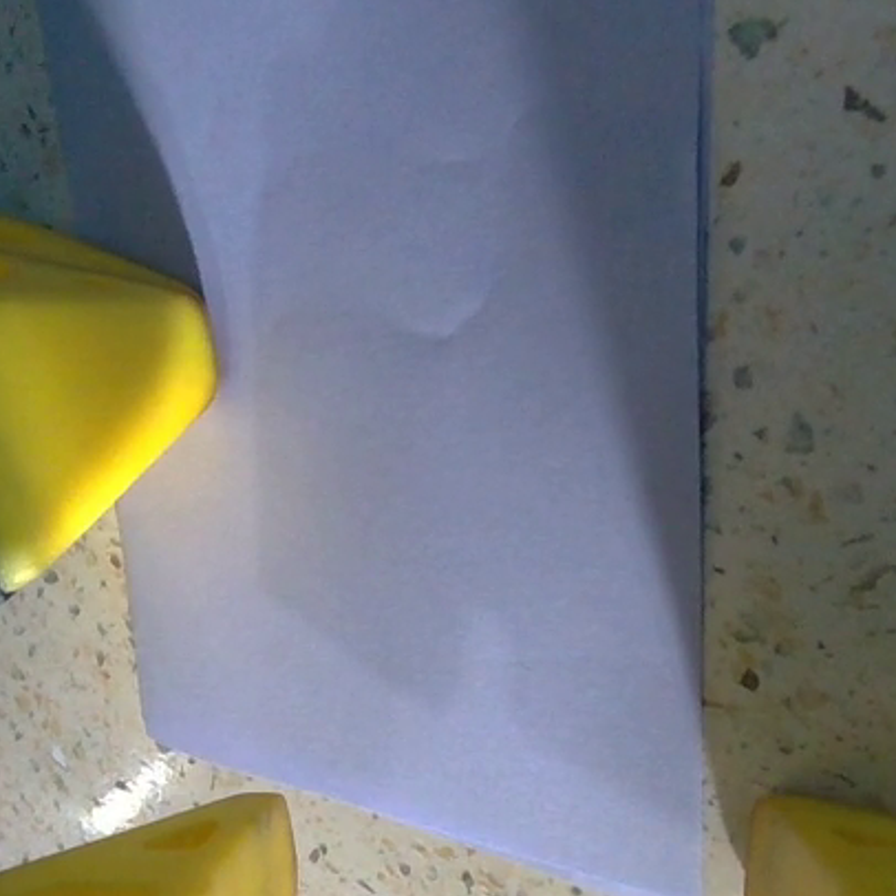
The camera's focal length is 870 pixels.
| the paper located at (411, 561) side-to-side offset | 0.5 in left |
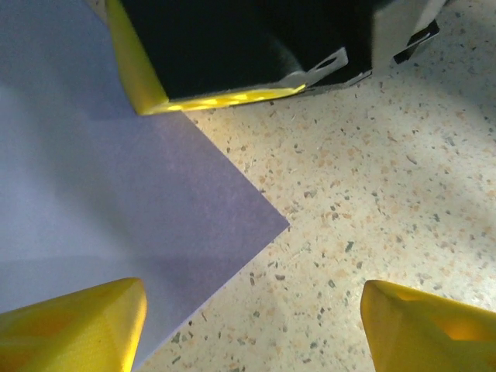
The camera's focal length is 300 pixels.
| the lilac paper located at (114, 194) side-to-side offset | 2.1 in left |
